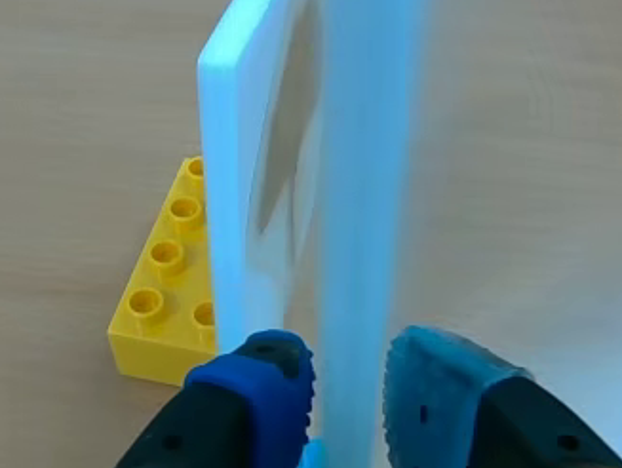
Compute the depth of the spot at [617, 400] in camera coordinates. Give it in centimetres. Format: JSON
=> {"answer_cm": 19.0}
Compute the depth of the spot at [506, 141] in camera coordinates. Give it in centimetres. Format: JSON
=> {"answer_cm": 25.4}
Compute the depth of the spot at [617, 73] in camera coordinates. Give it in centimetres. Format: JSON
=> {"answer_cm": 28.6}
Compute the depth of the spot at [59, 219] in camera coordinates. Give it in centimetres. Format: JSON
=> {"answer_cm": 21.6}
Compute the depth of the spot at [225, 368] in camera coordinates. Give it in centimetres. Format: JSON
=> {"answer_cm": 10.0}
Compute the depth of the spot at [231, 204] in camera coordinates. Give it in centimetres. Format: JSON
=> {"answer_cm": 11.4}
